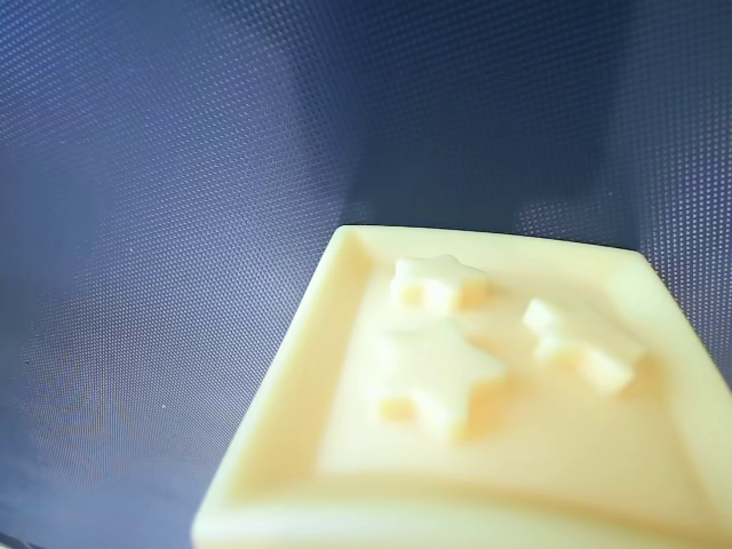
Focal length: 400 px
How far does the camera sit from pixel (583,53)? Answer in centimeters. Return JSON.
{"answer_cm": 11}
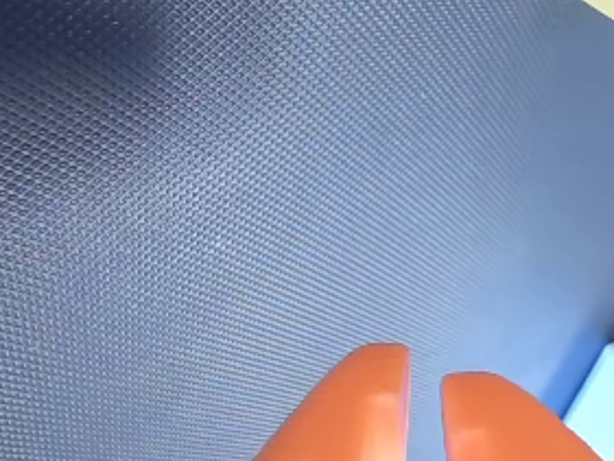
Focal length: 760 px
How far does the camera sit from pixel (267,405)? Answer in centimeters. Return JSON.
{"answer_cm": 23}
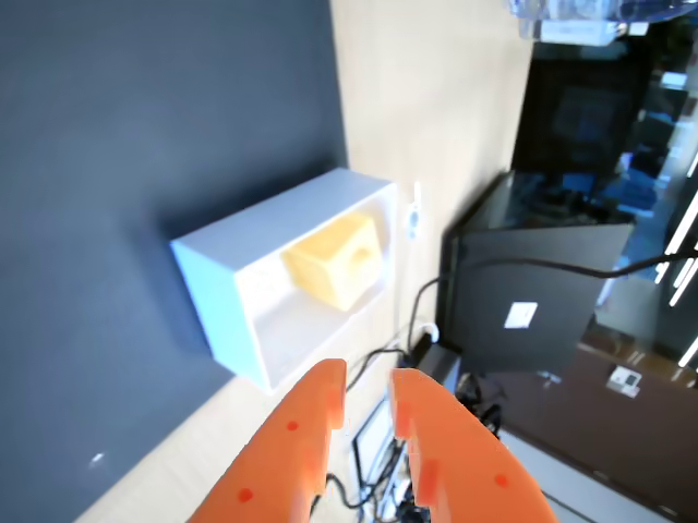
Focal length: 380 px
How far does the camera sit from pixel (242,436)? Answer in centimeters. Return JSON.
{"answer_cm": 32}
